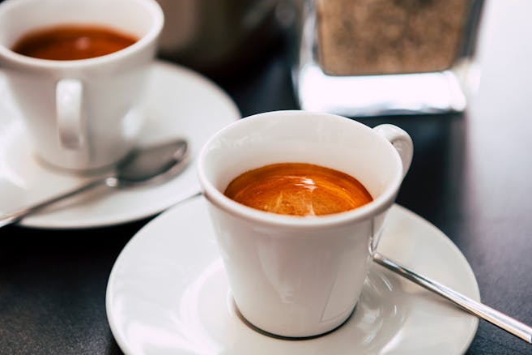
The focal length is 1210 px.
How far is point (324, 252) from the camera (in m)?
0.39
